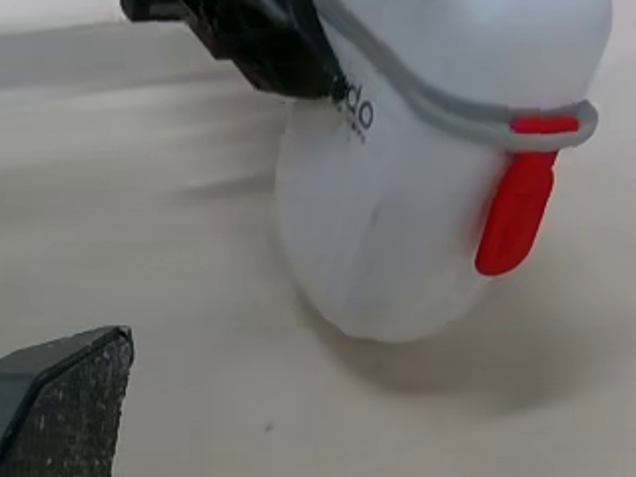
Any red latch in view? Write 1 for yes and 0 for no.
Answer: 1
